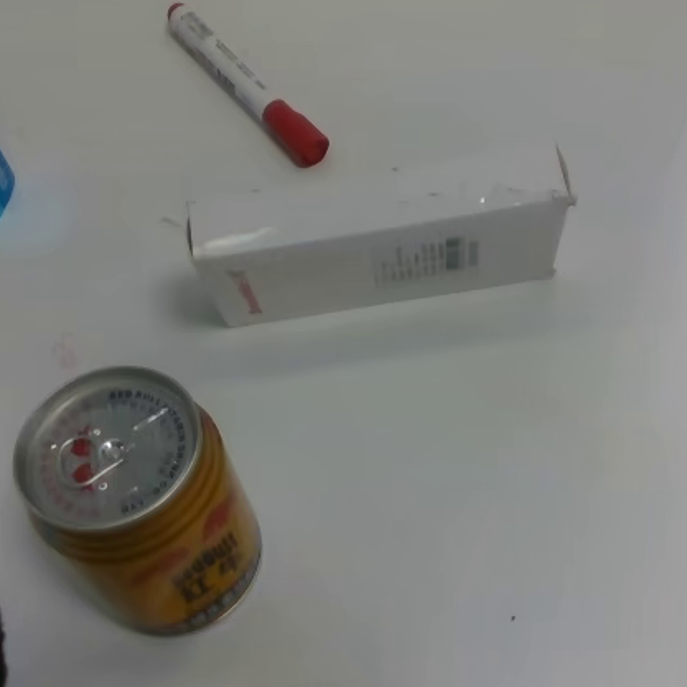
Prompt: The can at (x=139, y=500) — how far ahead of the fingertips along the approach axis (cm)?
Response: The can at (x=139, y=500) is 17.2 cm ahead.

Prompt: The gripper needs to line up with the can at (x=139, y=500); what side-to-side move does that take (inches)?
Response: About 3.0 in to the left, I think.

